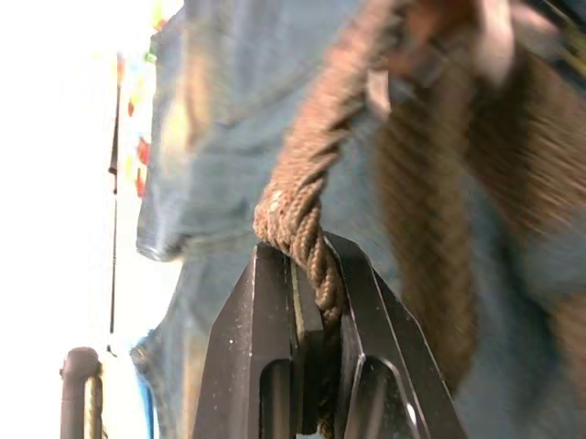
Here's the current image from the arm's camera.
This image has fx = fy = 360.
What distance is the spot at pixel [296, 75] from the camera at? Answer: Approximately 21.9 cm
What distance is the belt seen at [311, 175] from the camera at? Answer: Approximately 6.9 cm
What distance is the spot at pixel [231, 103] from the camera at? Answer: Approximately 27.3 cm
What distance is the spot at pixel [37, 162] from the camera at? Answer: Approximately 54.6 cm
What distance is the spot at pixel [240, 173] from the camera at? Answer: Approximately 24.9 cm
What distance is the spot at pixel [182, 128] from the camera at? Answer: Approximately 35.5 cm
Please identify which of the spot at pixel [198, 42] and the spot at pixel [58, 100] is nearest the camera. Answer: The spot at pixel [198, 42]
